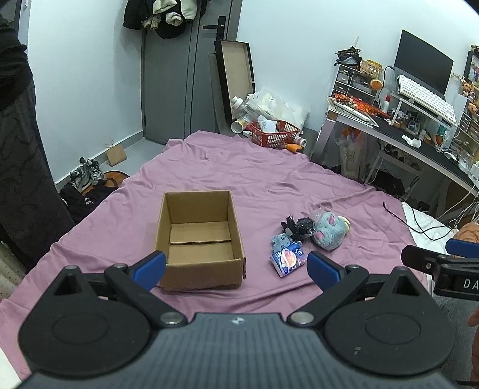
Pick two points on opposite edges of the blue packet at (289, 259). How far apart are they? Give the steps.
Physical size ≈ 5.2 cm
Edges: (283, 248), (295, 269)
Apparent size = sqrt((295 - 283)^2 + (269 - 248)^2) = 24 px
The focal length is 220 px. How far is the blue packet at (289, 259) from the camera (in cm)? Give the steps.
Distance = focal length * physical size / apparent size = 220 * 5.2 / 24 = 47.7 cm
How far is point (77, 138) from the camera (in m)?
1.182
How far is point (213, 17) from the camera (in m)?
1.033
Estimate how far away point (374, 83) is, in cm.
79.8
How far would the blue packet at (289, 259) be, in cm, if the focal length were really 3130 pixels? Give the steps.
Distance = focal length * physical size / apparent size = 3130 * 5.2 / 24 = 678.2 cm
